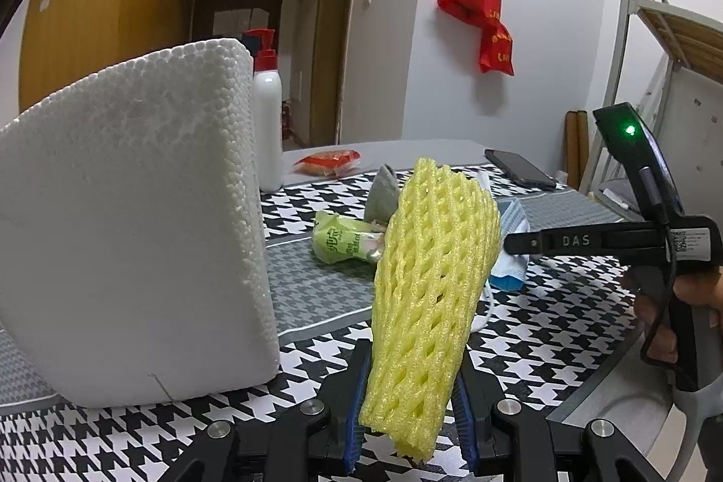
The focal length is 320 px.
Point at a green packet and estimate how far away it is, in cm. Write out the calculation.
Location: (340, 238)
Edges: (344, 259), (351, 217)
Span in pixels = sqrt((351 - 344)^2 + (259 - 217)^2) = 43 px
Real span ≈ 3.4 cm
Distance from the camera = focal length * real span / span in pixels = 320 * 3.4 / 43 = 25.3 cm
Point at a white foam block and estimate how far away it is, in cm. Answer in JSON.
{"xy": [155, 317], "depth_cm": 9.8}
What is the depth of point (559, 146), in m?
2.034
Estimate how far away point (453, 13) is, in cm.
107.2
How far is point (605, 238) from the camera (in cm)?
15.9
